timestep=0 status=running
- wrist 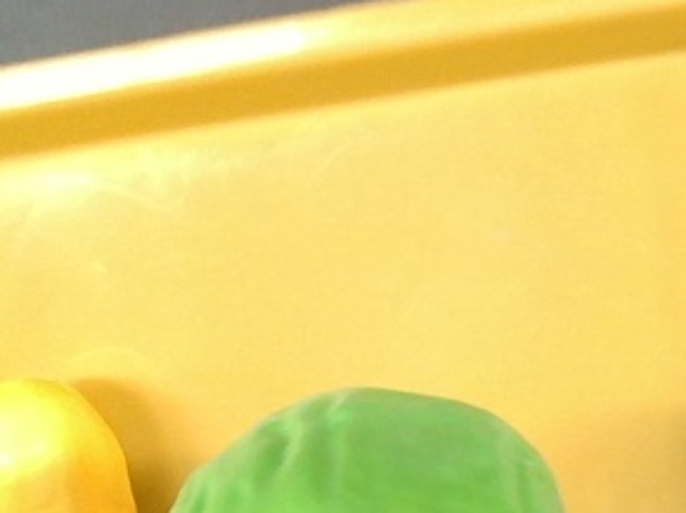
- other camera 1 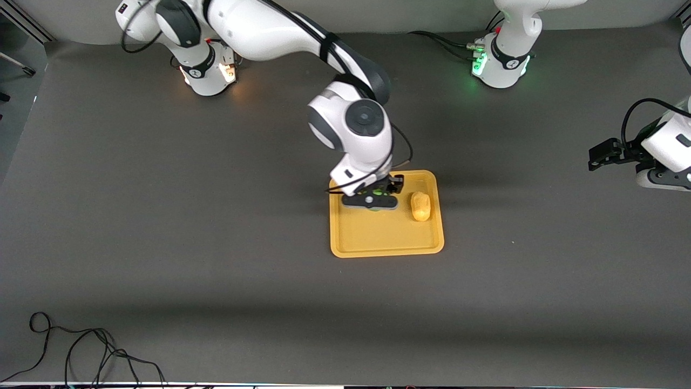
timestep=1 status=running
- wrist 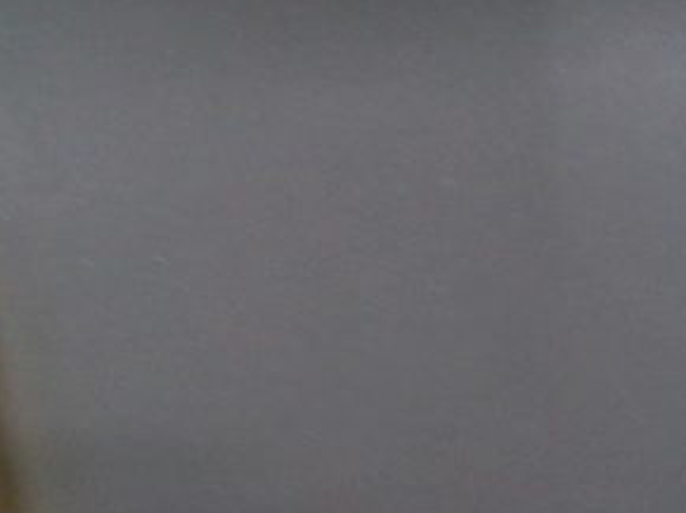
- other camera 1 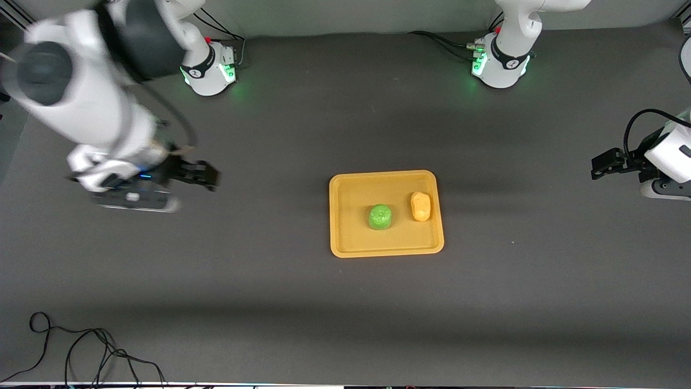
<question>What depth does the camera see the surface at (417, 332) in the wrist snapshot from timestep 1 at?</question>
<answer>55.1 centimetres</answer>
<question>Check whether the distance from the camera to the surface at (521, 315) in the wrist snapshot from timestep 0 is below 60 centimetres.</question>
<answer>Yes</answer>
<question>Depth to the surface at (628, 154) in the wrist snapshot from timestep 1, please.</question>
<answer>53.7 centimetres</answer>
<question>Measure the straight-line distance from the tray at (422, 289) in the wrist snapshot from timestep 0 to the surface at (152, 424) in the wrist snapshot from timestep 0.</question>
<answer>10.8 centimetres</answer>
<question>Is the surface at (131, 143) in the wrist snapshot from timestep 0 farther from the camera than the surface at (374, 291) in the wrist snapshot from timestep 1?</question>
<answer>No</answer>
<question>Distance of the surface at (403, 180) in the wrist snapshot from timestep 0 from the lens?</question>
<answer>31.3 centimetres</answer>
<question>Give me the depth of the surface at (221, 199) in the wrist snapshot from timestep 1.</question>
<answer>54.8 centimetres</answer>
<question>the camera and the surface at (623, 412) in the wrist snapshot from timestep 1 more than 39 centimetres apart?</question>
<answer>Yes</answer>
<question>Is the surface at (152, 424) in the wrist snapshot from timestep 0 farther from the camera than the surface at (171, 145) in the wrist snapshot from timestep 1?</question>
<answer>No</answer>
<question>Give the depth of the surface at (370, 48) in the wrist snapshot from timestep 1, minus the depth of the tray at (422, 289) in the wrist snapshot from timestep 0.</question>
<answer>22.5 centimetres</answer>
